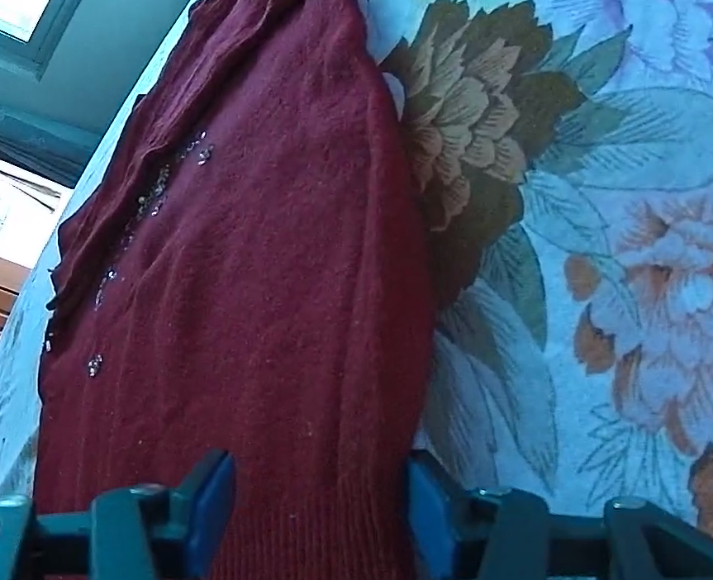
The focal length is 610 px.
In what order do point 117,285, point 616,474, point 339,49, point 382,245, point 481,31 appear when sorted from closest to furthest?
point 616,474 → point 382,245 → point 481,31 → point 339,49 → point 117,285

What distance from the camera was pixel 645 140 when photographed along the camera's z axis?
140 mm

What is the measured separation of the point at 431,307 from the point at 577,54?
0.290 ft

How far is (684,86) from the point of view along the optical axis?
0.440 ft

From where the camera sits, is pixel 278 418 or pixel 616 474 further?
pixel 278 418

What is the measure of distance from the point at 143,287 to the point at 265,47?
0.16 meters

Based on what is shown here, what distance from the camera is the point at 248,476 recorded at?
0.684 feet

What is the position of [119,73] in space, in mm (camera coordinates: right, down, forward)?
(-858, -808, 2046)

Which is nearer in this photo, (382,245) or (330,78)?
(382,245)

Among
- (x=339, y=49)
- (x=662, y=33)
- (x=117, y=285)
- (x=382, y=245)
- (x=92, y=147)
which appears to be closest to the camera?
(x=662, y=33)

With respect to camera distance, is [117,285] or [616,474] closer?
[616,474]

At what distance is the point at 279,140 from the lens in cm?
28.7

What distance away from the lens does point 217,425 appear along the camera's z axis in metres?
0.24

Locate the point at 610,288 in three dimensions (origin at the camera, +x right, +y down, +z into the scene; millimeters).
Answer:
(59, -1, 135)

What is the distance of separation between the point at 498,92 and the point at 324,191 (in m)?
0.09

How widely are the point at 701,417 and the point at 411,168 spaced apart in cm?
13.5

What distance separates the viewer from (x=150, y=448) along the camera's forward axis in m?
0.28

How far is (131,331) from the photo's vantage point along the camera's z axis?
1.165 feet

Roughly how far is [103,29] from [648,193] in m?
2.22

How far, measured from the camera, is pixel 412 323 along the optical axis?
0.17m

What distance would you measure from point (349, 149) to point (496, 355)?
115 mm

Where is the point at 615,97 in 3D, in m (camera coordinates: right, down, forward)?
(0.070, -0.052, 0.150)

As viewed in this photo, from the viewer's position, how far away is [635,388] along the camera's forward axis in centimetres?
12.1
